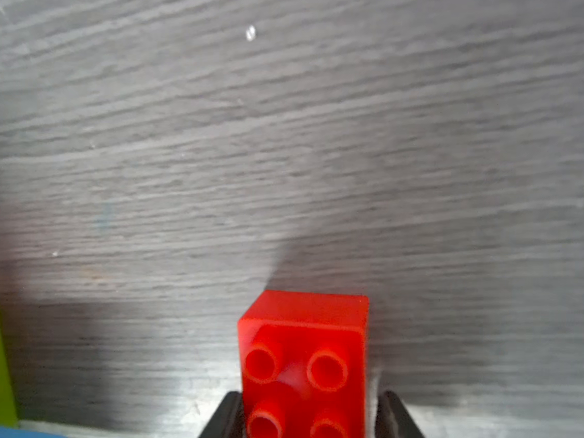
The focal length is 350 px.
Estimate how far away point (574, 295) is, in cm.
8.6
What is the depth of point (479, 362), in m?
0.094
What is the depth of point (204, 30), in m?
0.097
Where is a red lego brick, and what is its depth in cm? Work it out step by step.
Location: (301, 332)
Opposite edges: (243, 403), (364, 403)
Span in pixels = 364 - 243 = 121 px
Actual span ≈ 2.9 cm
Depth = focal length * actual span / span in pixels = 350 * 2.9 / 121 = 8.4 cm
